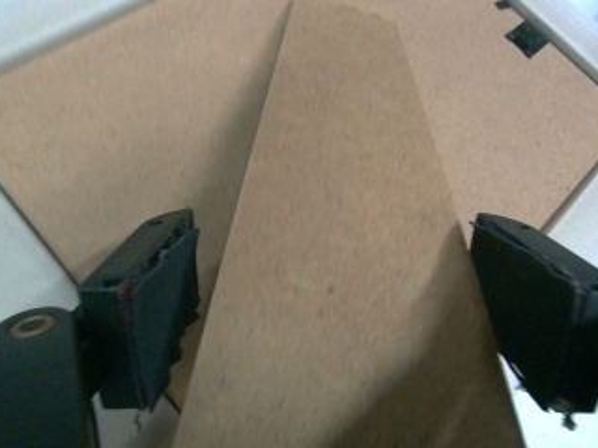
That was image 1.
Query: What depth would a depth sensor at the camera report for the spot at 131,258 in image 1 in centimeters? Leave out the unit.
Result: 7.3
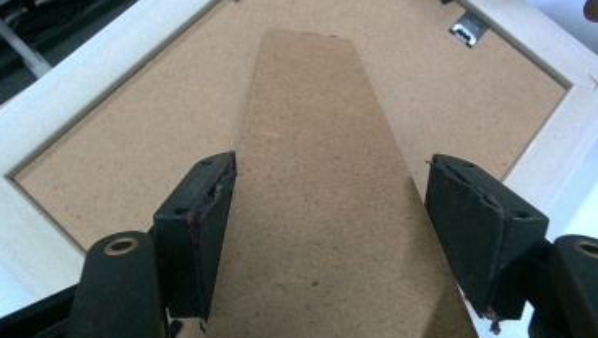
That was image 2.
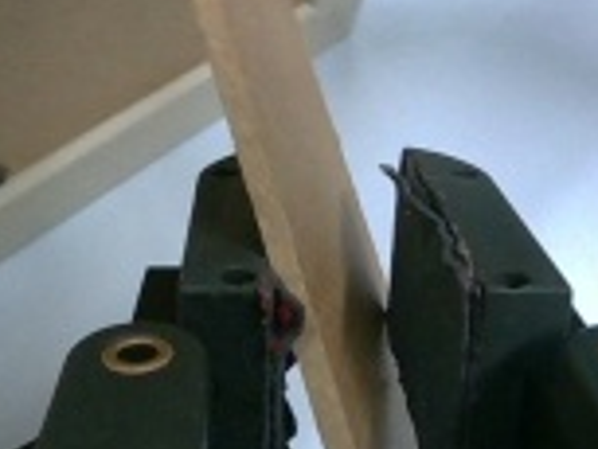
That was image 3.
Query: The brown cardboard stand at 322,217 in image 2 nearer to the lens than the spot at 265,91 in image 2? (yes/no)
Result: yes
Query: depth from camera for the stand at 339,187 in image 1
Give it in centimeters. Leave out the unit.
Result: 9.3
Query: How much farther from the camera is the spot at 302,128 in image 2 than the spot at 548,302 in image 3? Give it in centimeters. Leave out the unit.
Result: 4.9
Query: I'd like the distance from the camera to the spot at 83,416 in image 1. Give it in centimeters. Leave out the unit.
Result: 4.6
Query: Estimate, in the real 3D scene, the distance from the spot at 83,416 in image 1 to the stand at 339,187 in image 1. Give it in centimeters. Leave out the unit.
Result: 6.6
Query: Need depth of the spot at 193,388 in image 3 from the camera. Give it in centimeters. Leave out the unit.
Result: 6.9
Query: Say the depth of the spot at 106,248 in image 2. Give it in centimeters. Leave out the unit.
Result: 6.8
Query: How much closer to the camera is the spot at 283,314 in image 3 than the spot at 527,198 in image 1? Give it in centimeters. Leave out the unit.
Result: 7.8
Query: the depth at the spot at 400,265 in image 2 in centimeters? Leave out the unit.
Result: 8.2
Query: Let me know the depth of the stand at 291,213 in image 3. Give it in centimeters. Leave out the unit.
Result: 8.5
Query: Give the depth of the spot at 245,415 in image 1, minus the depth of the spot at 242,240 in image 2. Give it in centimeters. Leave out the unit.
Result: -2.1
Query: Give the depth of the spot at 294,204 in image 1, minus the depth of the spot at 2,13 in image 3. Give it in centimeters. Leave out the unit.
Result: -6.6
